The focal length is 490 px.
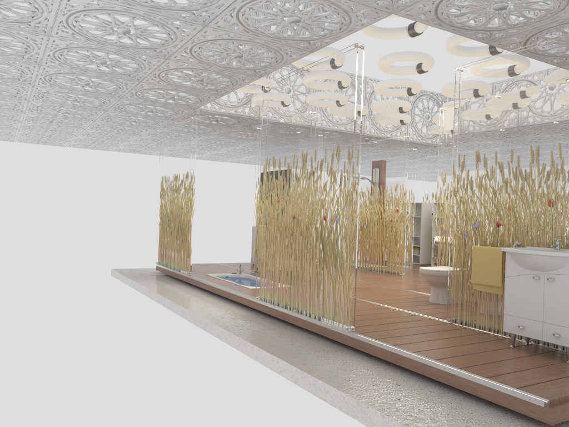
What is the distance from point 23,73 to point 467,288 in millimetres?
6086

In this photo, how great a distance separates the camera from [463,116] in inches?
194

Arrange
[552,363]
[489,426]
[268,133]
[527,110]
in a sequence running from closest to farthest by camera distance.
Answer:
[489,426] → [552,363] → [527,110] → [268,133]

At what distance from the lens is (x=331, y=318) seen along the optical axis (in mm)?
4629

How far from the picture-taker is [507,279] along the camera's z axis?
411cm

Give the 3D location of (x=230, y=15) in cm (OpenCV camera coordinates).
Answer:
(-48, -177, 442)

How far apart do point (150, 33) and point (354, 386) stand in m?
3.79

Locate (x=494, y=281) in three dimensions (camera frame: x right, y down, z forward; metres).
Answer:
(1.90, 0.61, 4.45)

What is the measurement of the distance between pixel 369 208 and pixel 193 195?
12.1 ft

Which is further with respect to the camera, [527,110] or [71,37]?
[71,37]

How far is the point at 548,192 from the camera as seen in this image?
4151mm

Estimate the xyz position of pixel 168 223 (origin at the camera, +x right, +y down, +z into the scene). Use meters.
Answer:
(-2.14, 0.18, 9.08)

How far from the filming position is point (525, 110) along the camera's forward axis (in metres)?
4.35

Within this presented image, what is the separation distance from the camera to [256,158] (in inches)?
348

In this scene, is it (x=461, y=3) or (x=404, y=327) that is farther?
(x=404, y=327)

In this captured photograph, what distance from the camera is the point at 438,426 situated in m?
2.85

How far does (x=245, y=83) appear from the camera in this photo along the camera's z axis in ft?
21.7

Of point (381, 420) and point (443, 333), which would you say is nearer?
point (381, 420)

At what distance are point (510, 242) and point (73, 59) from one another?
523 centimetres

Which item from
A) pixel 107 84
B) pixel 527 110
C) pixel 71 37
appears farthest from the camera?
pixel 107 84

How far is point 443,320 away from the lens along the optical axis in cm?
514

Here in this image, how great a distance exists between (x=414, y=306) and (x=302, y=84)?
2.91 m

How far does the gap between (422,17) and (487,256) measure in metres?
2.22
